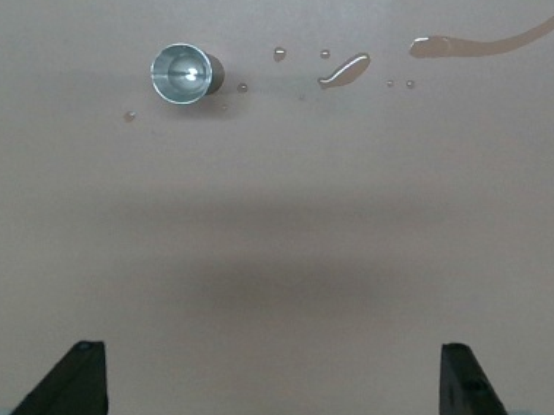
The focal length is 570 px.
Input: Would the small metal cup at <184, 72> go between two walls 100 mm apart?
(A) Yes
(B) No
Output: (A) Yes
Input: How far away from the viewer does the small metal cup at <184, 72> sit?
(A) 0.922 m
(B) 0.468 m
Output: (B) 0.468 m
